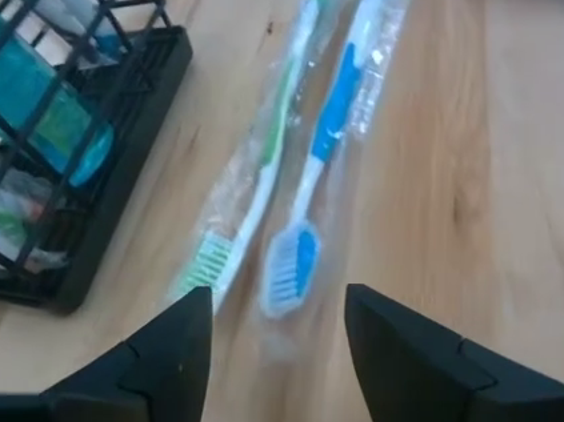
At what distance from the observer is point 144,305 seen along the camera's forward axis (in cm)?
15.3

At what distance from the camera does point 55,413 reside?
0.03m

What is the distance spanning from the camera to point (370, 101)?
185mm

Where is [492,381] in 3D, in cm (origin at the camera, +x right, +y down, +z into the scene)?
(2.9, 2.4, 6.3)

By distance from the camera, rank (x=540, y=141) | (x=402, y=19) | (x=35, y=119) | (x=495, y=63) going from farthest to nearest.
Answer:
(x=402, y=19), (x=495, y=63), (x=540, y=141), (x=35, y=119)

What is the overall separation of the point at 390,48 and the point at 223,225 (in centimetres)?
11.2

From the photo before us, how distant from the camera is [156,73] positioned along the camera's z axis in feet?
0.68

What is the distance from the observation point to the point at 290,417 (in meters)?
0.12

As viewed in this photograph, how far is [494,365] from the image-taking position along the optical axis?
0.07 meters

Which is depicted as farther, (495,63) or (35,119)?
(495,63)

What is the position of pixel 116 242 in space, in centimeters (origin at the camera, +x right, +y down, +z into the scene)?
(-6.8, 1.3, 17.2)

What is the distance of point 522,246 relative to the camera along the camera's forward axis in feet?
0.45

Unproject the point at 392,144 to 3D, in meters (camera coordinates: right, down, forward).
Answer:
(0.042, -0.025, 0.170)

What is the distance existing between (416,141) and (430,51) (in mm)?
52

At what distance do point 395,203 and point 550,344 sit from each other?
0.06 m

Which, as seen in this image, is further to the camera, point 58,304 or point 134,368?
point 58,304

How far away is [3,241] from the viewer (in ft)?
0.43

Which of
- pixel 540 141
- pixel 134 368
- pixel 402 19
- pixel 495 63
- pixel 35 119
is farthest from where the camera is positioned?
pixel 402 19

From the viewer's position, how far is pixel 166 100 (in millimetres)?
204

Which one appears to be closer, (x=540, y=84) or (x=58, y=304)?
(x=58, y=304)

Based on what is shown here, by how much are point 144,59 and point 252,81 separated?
57mm

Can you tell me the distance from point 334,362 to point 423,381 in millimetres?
59
